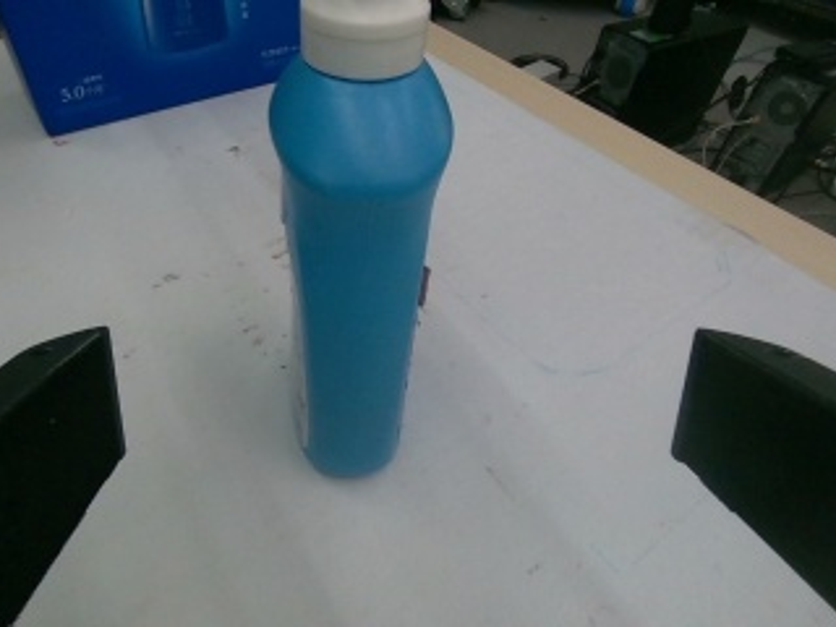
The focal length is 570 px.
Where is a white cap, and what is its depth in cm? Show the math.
Pixel: (361, 32)
Endpoints: (301, 40), (424, 40)
Size in the image = 424 − 301 = 123 px
Physical size ≈ 3.0 cm
Distance from the camera = focal length × physical size ÷ size in the image = 570 × 3.0 ÷ 123 = 13.9 cm
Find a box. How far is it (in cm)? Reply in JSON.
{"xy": [118, 58], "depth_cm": 42.9}
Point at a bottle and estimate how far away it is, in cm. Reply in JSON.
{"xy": [359, 111], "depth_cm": 13.9}
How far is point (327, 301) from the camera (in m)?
0.17
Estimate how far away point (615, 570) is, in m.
0.23
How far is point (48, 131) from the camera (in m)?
0.44
